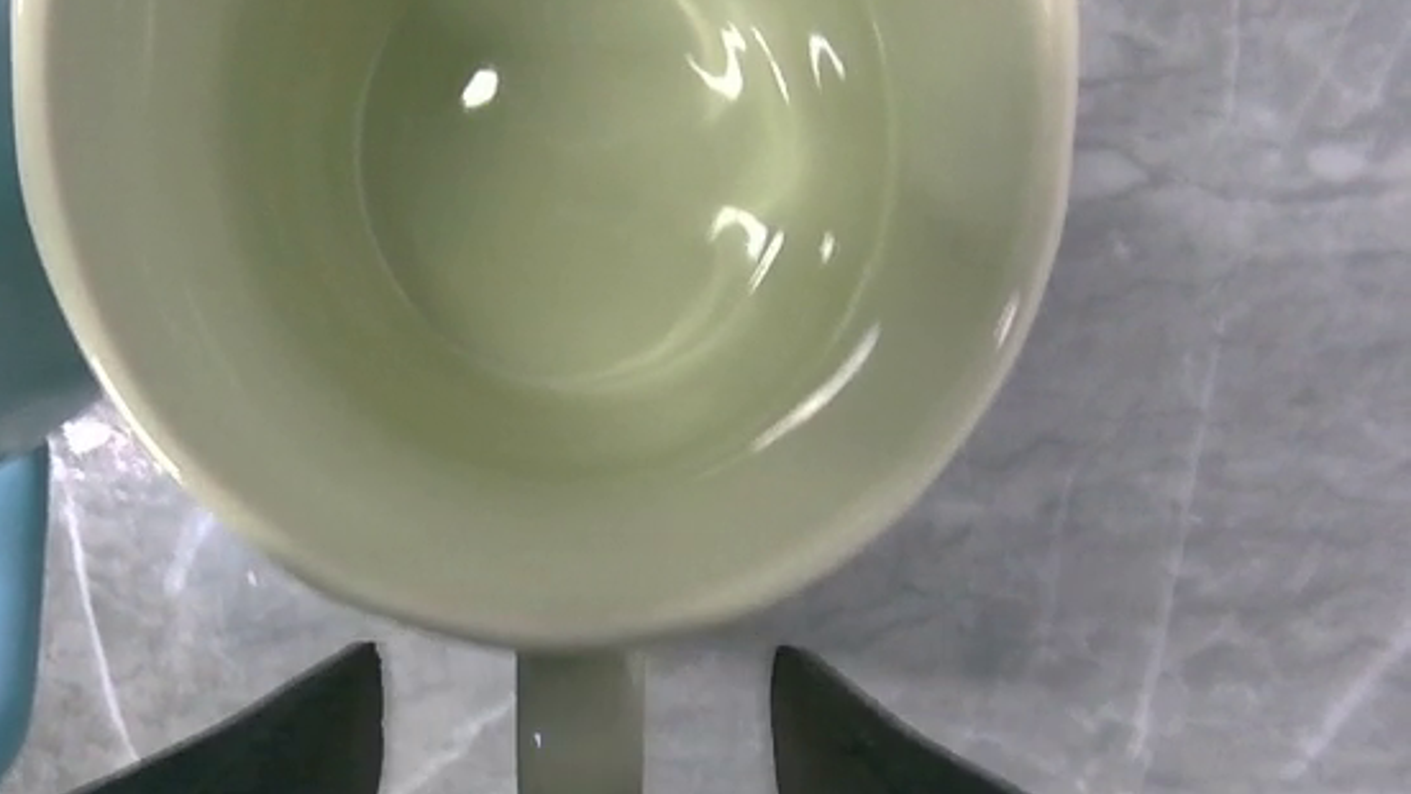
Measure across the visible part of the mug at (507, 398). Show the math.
Physical span ≈ 7.7 cm
Endpoints: (113, 398), (989, 398)
Apparent span = 989 - 113 = 876 px
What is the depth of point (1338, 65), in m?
0.159
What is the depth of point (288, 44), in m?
0.118
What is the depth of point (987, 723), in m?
0.201
